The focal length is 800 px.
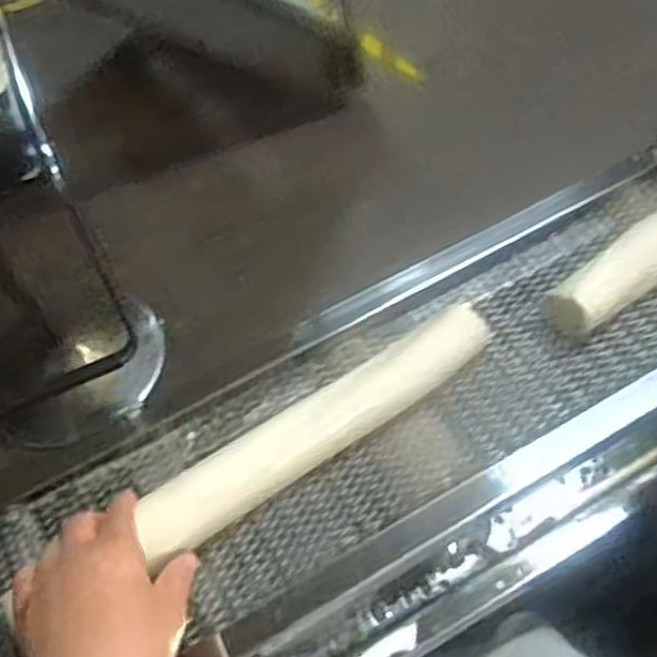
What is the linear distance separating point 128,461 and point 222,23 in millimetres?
1311

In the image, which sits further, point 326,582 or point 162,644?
point 326,582

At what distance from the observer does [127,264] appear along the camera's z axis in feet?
5.33

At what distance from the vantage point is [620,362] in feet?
2.03

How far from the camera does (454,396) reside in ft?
2.04

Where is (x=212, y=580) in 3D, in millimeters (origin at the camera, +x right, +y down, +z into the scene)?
(-81, 175, 564)

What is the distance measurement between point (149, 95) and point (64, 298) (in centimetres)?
52.4

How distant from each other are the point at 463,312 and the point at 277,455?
0.18 metres

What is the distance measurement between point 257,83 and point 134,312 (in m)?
0.59

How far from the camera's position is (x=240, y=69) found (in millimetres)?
1747

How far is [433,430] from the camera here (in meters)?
0.61

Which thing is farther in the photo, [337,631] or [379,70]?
[379,70]

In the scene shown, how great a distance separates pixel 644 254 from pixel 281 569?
14.09 inches

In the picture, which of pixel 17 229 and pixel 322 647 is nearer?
pixel 322 647

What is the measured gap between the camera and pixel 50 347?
1.49 meters

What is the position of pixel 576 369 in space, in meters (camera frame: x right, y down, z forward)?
(0.191, 0.032, 0.620)

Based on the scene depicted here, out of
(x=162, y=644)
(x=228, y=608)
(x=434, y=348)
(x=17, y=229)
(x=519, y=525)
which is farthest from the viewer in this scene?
(x=17, y=229)

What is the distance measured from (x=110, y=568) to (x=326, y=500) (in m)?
0.17

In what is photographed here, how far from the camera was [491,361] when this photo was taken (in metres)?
0.63

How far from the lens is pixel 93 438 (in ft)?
5.07

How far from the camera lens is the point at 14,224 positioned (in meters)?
1.43

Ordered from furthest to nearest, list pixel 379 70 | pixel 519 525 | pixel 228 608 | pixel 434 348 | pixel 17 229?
1. pixel 379 70
2. pixel 17 229
3. pixel 519 525
4. pixel 434 348
5. pixel 228 608

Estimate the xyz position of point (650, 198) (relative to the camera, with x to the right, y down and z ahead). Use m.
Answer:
(0.286, -0.116, 0.711)
